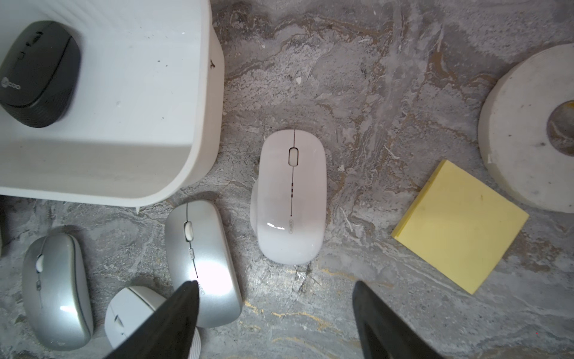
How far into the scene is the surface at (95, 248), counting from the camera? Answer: 21.3cm.
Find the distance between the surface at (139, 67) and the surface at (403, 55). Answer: 25.3cm.
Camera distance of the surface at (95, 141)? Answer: 20.8cm.
